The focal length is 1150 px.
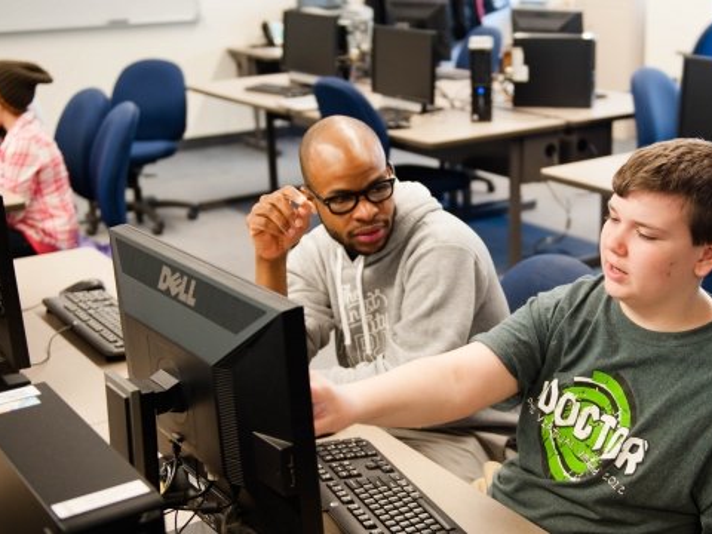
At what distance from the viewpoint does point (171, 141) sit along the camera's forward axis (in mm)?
5867

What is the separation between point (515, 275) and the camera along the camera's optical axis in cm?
235

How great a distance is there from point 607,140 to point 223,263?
5.91 ft

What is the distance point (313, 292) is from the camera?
7.65 feet

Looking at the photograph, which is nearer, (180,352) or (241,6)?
(180,352)

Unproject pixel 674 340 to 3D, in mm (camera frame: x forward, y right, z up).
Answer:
(1592, 446, -103)

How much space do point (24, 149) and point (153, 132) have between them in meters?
2.12

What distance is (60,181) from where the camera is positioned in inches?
151

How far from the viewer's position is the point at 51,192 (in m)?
3.81

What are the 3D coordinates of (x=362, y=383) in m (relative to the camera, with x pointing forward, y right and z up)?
(1.72, 0.01, -0.17)

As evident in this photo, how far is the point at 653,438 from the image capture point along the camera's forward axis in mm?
1590

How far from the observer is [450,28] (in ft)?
21.1

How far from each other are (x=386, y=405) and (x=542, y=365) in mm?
259

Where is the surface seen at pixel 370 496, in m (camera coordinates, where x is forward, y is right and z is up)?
(1.72, 0.02, -0.34)

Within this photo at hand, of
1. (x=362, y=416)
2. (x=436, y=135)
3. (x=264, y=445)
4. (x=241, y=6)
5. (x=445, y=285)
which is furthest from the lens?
(x=241, y=6)

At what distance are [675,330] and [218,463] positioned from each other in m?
0.66

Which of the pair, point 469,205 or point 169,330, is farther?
point 469,205

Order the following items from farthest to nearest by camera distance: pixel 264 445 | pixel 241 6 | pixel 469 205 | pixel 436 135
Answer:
pixel 241 6 → pixel 469 205 → pixel 436 135 → pixel 264 445

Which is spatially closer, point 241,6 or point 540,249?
point 540,249

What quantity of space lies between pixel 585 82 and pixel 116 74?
3467 mm

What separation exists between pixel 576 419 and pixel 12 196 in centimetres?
249

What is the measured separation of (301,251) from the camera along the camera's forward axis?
2346 mm

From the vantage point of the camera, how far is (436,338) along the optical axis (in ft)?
6.95
